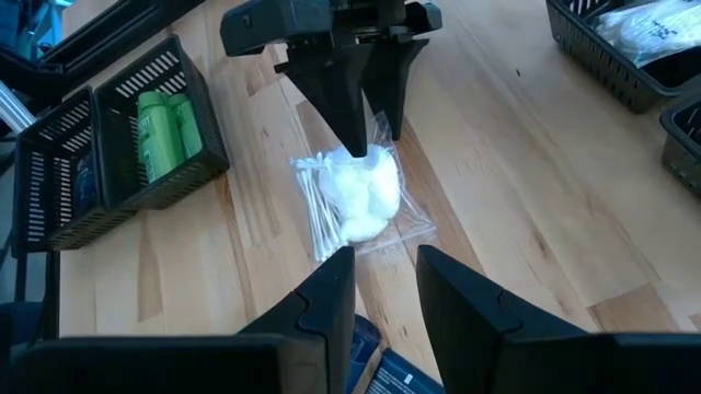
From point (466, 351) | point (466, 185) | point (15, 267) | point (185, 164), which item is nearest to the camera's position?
point (466, 351)

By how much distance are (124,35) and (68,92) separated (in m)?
0.121

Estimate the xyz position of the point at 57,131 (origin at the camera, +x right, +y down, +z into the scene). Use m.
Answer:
(-0.344, -0.075, 0.402)

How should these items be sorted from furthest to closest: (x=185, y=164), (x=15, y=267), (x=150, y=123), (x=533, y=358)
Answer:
(x=15, y=267), (x=150, y=123), (x=185, y=164), (x=533, y=358)

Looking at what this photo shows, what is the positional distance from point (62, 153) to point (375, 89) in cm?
39.2

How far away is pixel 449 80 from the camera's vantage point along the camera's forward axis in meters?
0.292

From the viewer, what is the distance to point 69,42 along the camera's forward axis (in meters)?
0.483

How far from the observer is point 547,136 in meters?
0.253

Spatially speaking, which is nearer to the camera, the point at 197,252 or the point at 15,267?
the point at 197,252

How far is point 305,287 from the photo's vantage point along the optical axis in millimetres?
75

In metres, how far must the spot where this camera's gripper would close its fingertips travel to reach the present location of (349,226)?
0.156

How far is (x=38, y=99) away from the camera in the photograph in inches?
18.59

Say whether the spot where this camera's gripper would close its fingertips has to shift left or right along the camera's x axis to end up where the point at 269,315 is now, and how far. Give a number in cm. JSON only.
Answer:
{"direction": "left", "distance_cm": 2.6}

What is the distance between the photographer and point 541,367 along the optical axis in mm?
47

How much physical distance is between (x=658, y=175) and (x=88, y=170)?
20.15 inches

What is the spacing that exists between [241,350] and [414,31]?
29.1cm

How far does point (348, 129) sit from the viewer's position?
0.234m

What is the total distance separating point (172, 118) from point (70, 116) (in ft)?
0.508

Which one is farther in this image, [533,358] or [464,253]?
[464,253]

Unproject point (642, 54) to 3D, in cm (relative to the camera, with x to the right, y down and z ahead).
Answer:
(16.1, -8.1, 19.8)

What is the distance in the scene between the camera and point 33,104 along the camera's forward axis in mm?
474

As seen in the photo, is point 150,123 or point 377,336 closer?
point 377,336

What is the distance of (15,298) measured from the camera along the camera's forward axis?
1.266 ft

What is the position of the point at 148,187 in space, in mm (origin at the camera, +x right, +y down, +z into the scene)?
(-180, -9, 303)

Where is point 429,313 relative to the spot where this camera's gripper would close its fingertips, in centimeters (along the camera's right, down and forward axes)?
(0.8, 1.1, -1.9)

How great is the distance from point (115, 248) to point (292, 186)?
8.28 inches

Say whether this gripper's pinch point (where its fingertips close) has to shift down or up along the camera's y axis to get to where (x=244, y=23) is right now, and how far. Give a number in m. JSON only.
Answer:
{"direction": "up", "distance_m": 0.102}
